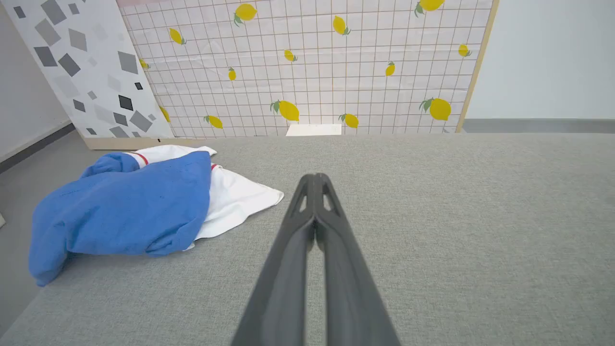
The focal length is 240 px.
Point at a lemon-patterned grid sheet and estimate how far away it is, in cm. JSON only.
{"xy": [263, 65], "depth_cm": 88.1}
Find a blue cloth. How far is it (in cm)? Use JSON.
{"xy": [131, 210], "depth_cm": 24.8}
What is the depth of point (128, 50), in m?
0.896
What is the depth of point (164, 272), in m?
0.252
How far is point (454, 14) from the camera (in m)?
0.714
